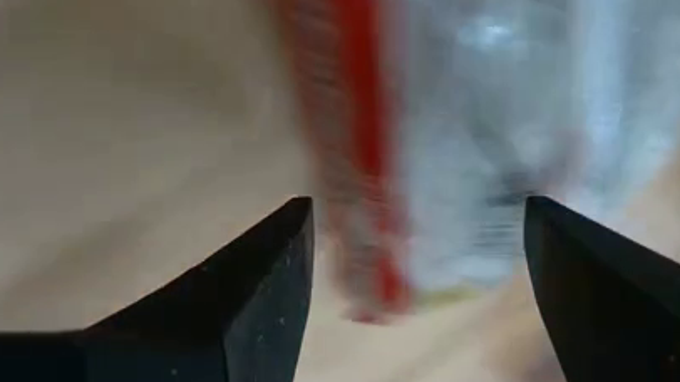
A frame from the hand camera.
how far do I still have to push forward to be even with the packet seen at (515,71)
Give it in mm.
14
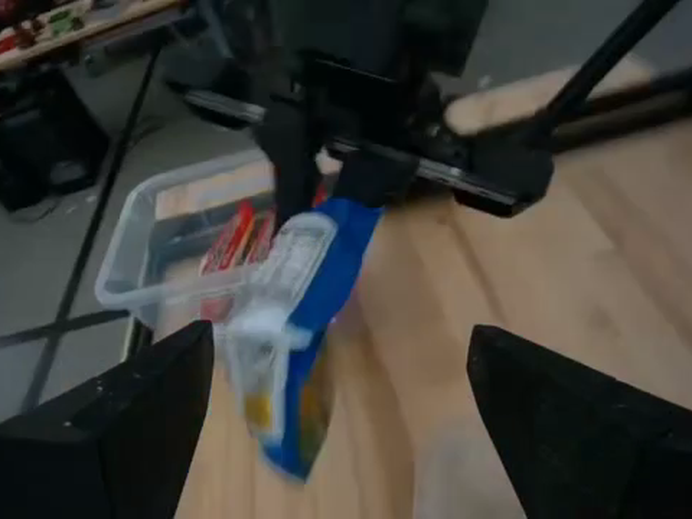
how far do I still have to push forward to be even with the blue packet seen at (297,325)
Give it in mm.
72
